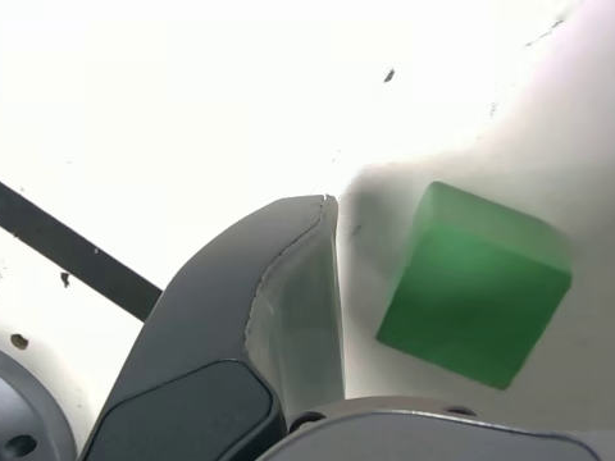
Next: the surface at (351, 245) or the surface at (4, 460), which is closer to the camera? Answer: The surface at (351, 245)
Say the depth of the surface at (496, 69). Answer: 5.7 in
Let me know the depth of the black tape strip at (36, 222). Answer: 8.1 in
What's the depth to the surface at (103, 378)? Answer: 9.0 in
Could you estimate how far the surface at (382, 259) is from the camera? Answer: 6.9 in
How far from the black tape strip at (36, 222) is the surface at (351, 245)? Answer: 5.1 in
